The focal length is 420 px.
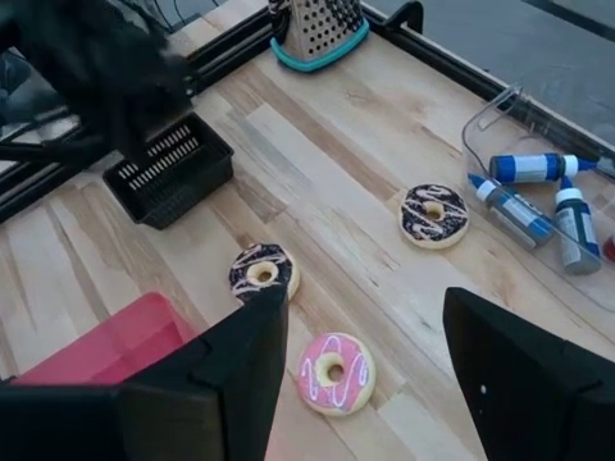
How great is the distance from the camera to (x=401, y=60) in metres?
0.662

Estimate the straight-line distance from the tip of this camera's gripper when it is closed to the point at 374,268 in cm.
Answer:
39.6

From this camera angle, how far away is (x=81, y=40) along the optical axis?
0.380m

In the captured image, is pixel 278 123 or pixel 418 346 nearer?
pixel 418 346

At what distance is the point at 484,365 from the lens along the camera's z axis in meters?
0.082

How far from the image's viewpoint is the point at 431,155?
56.3cm

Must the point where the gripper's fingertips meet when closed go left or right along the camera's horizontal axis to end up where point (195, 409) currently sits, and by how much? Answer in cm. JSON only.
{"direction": "left", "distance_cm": 3.0}

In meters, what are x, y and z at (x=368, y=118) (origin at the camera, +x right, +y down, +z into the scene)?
(0.092, -0.167, 0.616)

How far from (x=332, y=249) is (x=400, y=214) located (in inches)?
3.70

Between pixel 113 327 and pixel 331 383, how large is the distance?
9.56 inches

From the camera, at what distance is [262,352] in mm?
79

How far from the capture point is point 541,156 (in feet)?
1.598

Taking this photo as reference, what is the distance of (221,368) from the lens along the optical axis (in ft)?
0.212

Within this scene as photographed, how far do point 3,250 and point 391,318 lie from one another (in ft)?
1.838

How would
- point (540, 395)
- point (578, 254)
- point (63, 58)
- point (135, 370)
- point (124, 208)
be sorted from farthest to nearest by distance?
point (124, 208) → point (135, 370) → point (578, 254) → point (63, 58) → point (540, 395)

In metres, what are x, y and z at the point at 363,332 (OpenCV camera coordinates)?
(0.063, 0.114, 0.463)

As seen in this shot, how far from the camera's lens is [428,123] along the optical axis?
59.0 centimetres

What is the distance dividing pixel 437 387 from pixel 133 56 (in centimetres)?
43.2

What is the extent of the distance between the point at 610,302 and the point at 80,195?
0.716 m

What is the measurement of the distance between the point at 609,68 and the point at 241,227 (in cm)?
193.8

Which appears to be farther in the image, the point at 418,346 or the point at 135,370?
the point at 135,370

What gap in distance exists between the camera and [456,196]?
492 mm

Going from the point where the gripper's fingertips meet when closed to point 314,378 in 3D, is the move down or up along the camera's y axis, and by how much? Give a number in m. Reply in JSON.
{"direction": "down", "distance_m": 0.131}

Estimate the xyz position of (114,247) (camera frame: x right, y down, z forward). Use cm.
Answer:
(-26.4, 2.4, 58.5)

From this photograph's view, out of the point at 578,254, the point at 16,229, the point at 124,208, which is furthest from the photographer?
the point at 16,229

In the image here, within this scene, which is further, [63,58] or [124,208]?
[124,208]

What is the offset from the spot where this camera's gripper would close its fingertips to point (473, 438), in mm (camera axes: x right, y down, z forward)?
(145, 183, 285)
